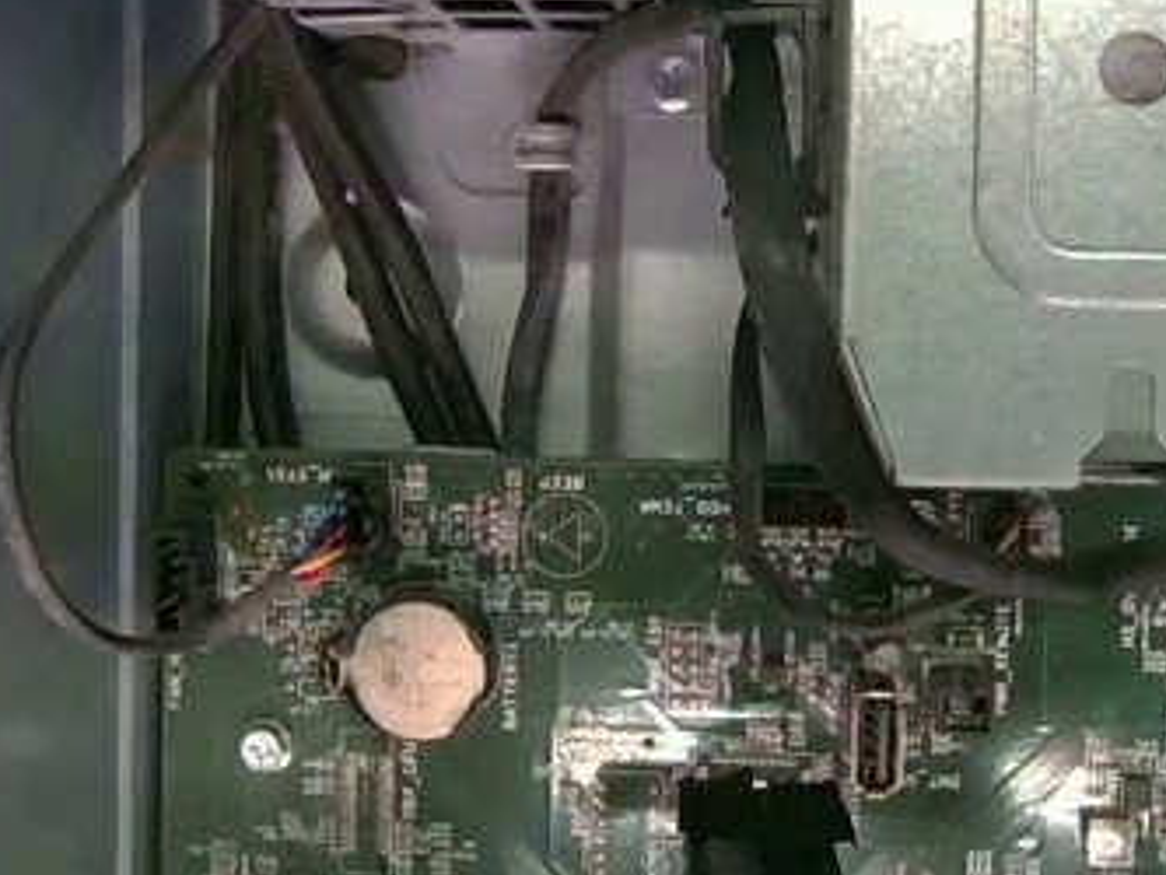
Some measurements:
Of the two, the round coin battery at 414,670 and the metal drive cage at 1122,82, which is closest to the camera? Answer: metal drive cage
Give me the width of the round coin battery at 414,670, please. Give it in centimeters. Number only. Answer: 2.0
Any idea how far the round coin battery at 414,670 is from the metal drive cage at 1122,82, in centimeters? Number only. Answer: 13.3
